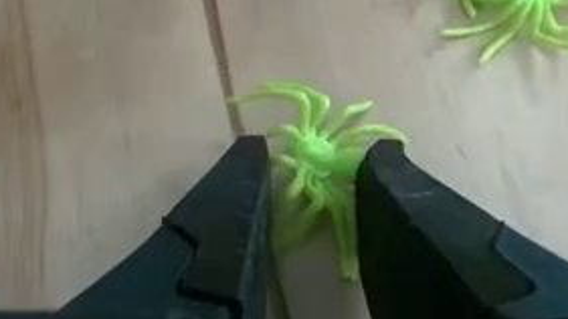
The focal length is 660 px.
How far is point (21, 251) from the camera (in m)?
0.10
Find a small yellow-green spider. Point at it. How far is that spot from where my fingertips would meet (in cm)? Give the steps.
Where the fingertips would meet: at (326, 175), depth: about 10.9 cm
Small yellow-green spider: at (310, 146), depth: about 10.7 cm
Forward = object depth - fingertip depth = 10.7 - 10.9 = -0.2 cm
Right of the fingertips: about -0.3 cm
Down from the fingertips: about -0.5 cm
Straight-line distance = sqrt(forward^2 + right^2 + down^2) = sqrt((-0.2)^2 + (-0.3)^2 + (-0.5)^2) = 0.6 cm
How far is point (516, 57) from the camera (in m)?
0.12
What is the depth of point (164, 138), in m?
0.11
